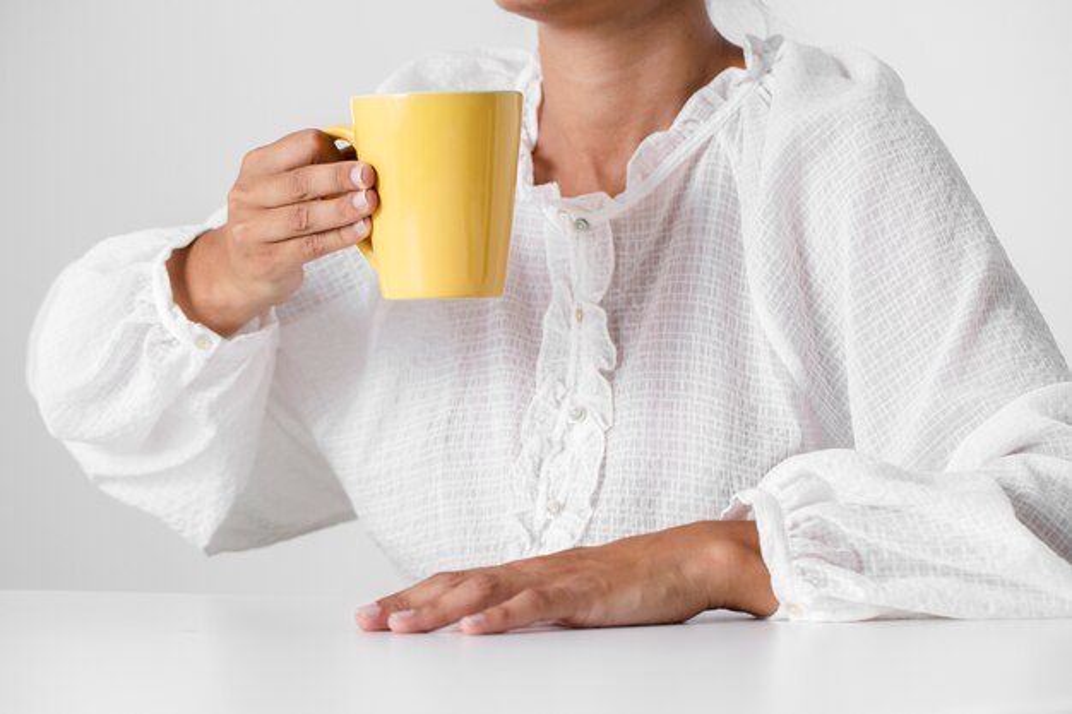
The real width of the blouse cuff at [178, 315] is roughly 0.07 m.
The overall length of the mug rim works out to 0.09 m.
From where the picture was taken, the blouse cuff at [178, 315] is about 1.57 m away.
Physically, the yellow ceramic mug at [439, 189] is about 0.11 m in length.
